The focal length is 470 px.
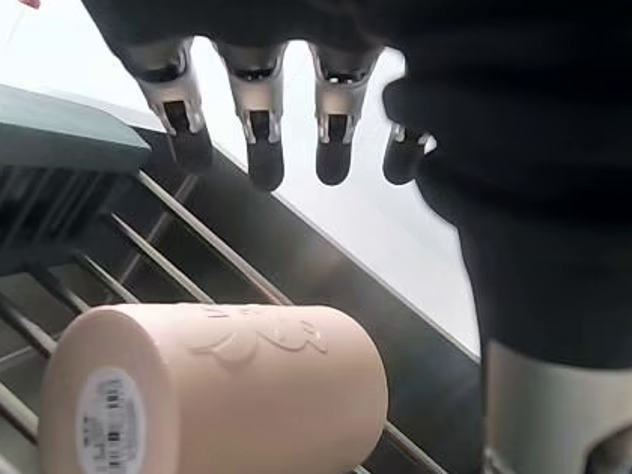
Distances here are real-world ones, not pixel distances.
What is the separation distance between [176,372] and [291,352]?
0.150 feet

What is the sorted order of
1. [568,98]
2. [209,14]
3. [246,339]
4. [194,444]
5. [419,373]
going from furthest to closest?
1. [419,373]
2. [246,339]
3. [194,444]
4. [209,14]
5. [568,98]

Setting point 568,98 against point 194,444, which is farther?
point 194,444

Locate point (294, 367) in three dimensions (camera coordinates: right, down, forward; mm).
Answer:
(-8, 44, 155)

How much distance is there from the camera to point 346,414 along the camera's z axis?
17.1 centimetres

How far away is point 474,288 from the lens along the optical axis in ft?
0.195

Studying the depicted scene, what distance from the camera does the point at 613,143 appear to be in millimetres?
41

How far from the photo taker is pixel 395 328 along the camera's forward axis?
356 millimetres

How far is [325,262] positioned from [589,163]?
328 mm

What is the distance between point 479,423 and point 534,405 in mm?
320

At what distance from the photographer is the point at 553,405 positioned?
0.059 metres

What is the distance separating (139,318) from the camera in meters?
0.133

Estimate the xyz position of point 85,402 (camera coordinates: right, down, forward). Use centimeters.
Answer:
(-6.8, 4.9, 13.8)

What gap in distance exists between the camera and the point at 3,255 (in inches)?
7.31

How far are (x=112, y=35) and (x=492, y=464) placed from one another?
104 millimetres

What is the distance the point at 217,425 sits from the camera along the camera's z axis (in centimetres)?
12.5

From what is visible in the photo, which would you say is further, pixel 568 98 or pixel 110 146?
pixel 110 146
